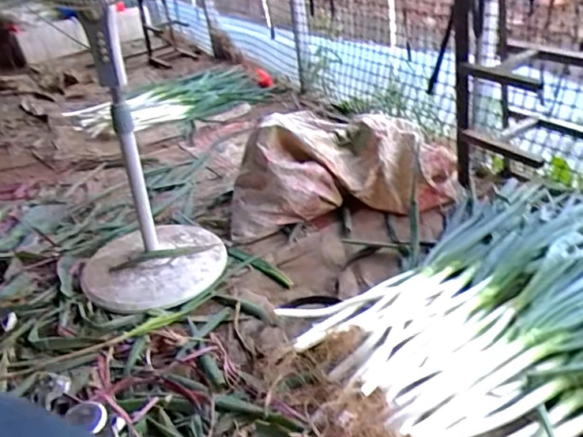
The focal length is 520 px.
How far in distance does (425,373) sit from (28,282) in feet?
2.62

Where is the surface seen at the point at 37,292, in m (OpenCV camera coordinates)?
(-0.510, 0.148, 1.045)

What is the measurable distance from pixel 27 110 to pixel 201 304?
0.70 m

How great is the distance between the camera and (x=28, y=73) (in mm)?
1297

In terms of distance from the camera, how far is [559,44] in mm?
1232

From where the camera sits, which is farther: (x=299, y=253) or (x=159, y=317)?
(x=299, y=253)

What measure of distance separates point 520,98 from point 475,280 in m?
0.58

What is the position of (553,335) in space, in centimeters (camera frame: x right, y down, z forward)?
(49.0, 22.0, 97.4)

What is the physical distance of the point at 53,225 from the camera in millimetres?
1183

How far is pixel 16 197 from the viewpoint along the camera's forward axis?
46.63 inches

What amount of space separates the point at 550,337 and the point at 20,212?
111.4cm

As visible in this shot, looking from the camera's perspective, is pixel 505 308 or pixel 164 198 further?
pixel 164 198

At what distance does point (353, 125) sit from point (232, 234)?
0.44 metres

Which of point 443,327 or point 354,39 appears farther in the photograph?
point 354,39

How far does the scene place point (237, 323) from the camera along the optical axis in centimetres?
110.0

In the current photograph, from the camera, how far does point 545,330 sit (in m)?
0.98

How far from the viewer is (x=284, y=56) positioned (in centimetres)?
161.8

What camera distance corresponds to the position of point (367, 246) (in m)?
1.29

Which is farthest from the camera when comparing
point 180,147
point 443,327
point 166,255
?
point 180,147

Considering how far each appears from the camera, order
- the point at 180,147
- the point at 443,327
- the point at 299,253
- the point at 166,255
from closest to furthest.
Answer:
1. the point at 443,327
2. the point at 166,255
3. the point at 299,253
4. the point at 180,147

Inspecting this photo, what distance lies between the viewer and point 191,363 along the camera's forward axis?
3.251 feet

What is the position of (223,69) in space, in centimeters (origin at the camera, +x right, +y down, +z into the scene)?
(-21.2, -46.7, 163.2)

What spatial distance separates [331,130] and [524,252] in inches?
22.67
